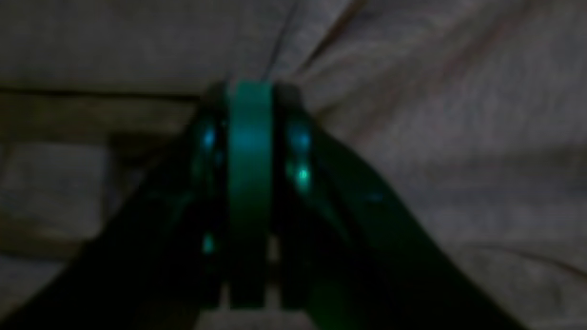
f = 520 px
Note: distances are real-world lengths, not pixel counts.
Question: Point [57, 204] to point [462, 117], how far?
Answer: Approximately 12.5 centimeters.

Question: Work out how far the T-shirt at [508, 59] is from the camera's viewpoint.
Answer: About 16.0 centimeters.

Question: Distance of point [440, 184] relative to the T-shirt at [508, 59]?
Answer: It comes to 4.2 centimeters.

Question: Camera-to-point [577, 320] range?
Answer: 18.5 centimeters, roughly.

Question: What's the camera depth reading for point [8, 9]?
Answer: Estimated at 13.8 centimeters.

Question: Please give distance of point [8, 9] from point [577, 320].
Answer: It's about 20.5 centimeters.

